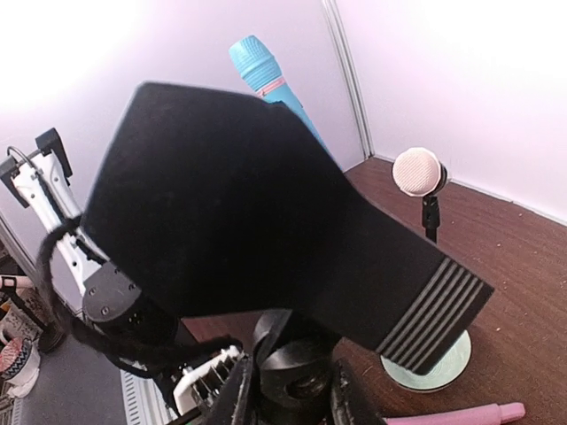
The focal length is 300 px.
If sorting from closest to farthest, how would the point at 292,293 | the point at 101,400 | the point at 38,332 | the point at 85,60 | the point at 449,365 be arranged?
1. the point at 292,293
2. the point at 449,365
3. the point at 101,400
4. the point at 85,60
5. the point at 38,332

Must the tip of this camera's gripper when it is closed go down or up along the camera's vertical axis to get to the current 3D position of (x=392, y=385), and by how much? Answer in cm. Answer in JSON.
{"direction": "down", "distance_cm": 17.2}

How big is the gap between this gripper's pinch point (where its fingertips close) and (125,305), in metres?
0.137

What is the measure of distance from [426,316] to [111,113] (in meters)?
0.704

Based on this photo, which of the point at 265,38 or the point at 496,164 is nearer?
the point at 496,164

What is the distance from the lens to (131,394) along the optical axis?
408mm

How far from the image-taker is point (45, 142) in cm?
26.7

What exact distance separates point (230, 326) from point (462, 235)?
462 millimetres

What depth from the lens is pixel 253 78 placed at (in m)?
0.311

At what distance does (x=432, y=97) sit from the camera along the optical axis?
622mm

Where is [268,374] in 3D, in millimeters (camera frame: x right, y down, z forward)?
(-5, 43, 71)

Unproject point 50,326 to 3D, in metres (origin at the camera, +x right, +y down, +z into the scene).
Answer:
(-0.640, 0.313, 0.593)

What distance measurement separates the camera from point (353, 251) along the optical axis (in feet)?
0.200

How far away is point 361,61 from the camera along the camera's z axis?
76.7cm

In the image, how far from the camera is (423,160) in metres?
0.269

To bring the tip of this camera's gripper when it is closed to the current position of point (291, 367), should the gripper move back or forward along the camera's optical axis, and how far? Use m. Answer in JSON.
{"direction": "back", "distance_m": 0.022}

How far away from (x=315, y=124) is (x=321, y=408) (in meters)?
0.821

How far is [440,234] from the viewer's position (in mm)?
527

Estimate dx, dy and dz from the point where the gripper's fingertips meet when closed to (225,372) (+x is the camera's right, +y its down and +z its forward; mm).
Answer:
(-32, 23, 35)

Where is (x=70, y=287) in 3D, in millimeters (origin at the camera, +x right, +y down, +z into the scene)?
(-571, 202, 628)

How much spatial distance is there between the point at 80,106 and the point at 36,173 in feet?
1.223

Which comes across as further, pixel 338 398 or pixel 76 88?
pixel 76 88

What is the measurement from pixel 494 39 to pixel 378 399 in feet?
2.076

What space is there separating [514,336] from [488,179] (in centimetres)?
39.7

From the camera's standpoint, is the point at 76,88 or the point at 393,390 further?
the point at 76,88

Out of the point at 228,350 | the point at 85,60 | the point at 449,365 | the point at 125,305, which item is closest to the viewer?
the point at 228,350

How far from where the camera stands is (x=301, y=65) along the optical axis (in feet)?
2.471
